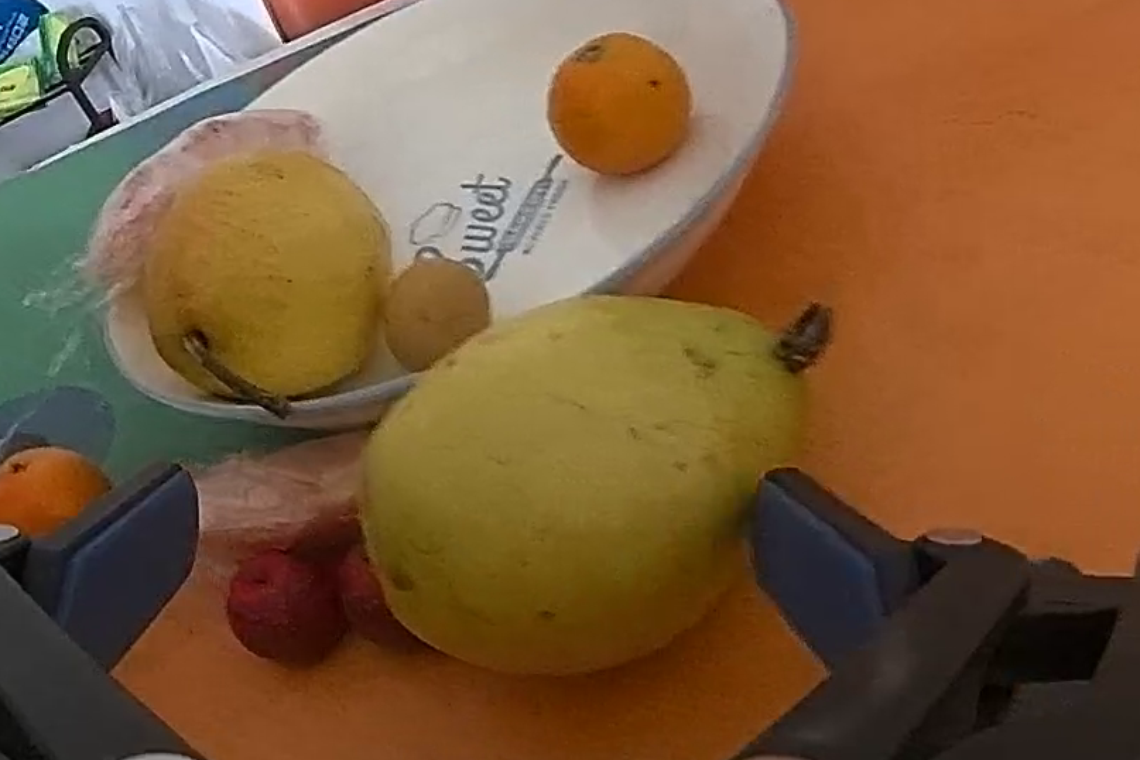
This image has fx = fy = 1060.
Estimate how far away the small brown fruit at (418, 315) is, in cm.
24.6
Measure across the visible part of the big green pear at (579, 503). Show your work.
Real size ≈ 6.1 cm
Opposite edges: (569, 677), (591, 296)
Size in the image = √((591 - 569)² + (677 - 296)²) = 382 px
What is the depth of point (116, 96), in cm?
194.5
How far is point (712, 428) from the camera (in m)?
0.153
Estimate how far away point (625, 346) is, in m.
0.161
